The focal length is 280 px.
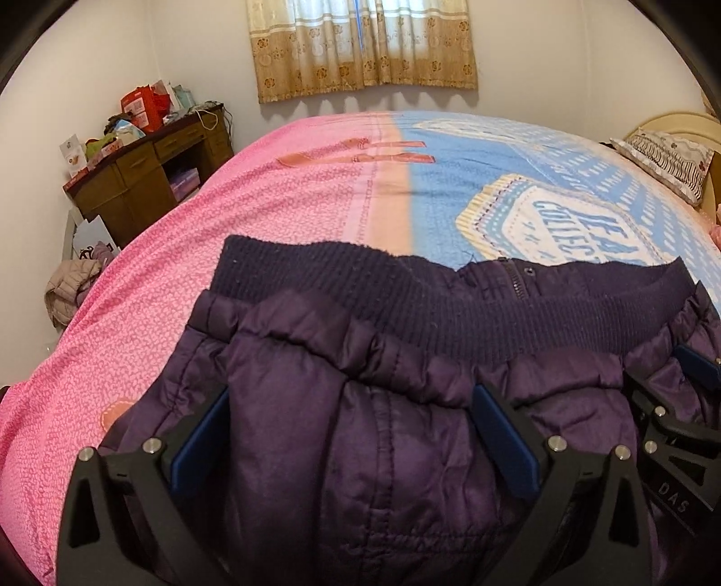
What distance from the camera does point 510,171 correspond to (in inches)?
13.27

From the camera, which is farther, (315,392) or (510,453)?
(315,392)

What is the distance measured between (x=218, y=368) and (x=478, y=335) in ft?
0.424

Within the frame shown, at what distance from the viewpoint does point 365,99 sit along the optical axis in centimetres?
142.7

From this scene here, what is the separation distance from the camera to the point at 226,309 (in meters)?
0.131

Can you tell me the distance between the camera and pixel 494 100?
124.8 cm

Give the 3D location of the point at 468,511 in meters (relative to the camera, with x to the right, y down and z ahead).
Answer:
(0.043, 0.076, 0.074)

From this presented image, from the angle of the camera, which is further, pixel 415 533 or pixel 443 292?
pixel 443 292

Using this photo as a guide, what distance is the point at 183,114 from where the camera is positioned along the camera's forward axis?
1227mm

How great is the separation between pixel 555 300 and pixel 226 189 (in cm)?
41.0

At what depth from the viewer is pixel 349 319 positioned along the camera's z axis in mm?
121

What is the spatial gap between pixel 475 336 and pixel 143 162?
59.30 inches

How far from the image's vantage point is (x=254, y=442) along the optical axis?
84 millimetres

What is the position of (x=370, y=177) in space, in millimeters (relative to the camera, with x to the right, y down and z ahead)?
(24, -166, 329)

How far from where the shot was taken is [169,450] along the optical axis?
0.200 feet

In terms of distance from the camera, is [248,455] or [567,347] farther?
[567,347]

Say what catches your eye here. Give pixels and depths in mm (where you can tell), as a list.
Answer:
- blue-pink bedspread [293, 203]: 296 mm
- curtain [365, 45]

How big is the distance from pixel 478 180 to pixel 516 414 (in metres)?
0.328
